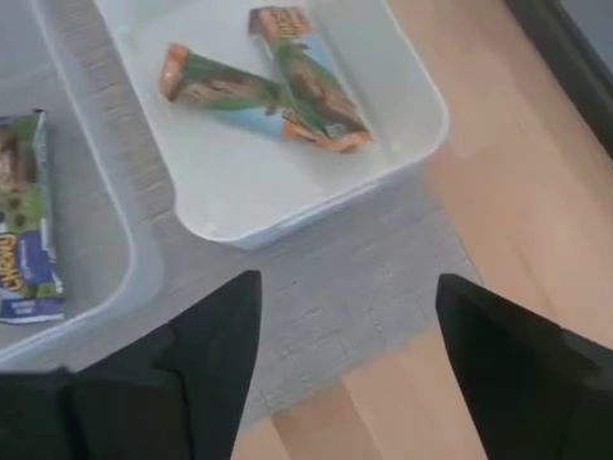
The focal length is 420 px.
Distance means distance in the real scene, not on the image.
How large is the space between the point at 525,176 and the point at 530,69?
8.4 centimetres

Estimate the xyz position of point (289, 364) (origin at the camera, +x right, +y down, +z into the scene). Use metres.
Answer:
(-0.010, 0.081, 0.251)

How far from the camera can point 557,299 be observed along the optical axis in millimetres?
268

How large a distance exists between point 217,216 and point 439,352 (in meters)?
0.163

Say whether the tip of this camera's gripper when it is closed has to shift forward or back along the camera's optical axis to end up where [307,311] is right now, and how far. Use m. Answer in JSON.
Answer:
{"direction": "forward", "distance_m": 0.149}

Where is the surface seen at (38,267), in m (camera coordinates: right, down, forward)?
(-0.153, 0.022, 0.239)

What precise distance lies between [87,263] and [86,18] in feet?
0.573

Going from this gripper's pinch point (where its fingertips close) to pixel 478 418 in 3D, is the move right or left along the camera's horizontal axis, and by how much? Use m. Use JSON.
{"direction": "right", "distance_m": 0.024}

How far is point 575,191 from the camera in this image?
0.934 feet

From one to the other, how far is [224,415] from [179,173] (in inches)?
8.36

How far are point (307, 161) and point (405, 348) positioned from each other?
134 mm

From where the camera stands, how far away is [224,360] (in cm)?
7.8

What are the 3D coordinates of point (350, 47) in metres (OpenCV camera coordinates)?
(0.028, -0.115, 0.263)

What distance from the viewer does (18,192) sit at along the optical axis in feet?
0.795

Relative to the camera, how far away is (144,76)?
281mm

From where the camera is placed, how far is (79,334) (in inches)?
9.82

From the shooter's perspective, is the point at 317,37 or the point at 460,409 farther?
the point at 317,37

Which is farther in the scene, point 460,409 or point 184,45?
point 184,45

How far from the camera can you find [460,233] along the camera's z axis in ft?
0.892

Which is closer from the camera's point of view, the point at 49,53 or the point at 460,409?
the point at 460,409

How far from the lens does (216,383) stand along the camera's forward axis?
2.95 inches

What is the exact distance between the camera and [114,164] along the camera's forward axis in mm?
272

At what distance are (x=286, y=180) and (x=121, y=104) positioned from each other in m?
0.124

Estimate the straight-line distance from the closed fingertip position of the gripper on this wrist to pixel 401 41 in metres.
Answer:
0.157

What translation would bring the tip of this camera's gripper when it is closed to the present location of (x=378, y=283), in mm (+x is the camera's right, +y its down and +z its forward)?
(34, 15, 153)
